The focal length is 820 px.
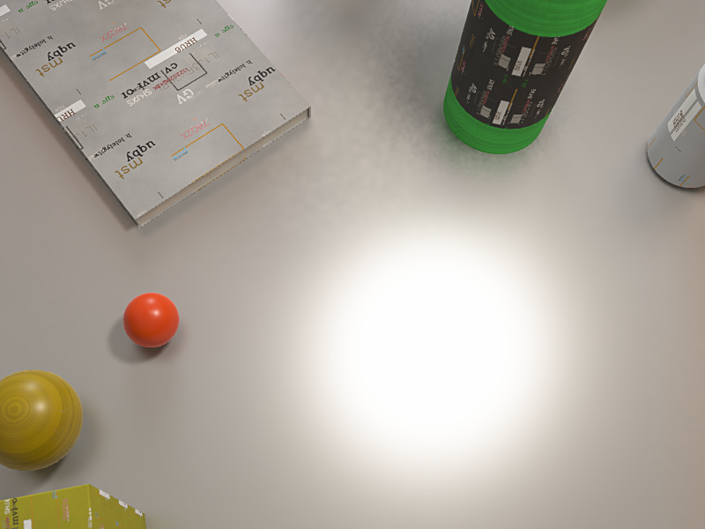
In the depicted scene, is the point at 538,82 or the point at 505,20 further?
the point at 538,82

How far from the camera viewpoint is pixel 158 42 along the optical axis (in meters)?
0.69

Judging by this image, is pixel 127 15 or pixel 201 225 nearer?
pixel 201 225

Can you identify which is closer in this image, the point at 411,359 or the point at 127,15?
the point at 411,359

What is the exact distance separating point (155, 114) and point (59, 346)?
0.20 meters

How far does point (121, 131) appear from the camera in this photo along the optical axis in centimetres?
65.5

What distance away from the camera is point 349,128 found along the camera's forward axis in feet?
2.26

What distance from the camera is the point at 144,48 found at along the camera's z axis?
0.69 metres

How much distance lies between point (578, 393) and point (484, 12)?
0.28 metres

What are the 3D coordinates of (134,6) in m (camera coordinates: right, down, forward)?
(-0.187, -0.221, 0.702)

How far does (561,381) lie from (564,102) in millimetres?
248

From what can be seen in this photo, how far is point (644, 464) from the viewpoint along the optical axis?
59.5cm

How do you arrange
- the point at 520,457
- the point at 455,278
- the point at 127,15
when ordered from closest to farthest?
the point at 520,457 → the point at 455,278 → the point at 127,15

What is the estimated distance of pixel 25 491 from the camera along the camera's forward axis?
0.56 m

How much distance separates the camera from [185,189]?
0.65 meters

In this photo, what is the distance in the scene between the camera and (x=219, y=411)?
1.943ft

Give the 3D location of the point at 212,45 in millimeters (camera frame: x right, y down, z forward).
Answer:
(-118, -185, 691)

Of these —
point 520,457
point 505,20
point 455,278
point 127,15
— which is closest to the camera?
point 505,20

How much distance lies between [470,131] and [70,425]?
1.239 feet

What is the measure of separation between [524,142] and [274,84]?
213mm

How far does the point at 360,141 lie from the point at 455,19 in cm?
15.5

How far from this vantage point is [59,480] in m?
0.57

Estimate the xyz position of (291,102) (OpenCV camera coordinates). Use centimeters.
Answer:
(-5.0, -13.3, 67.4)
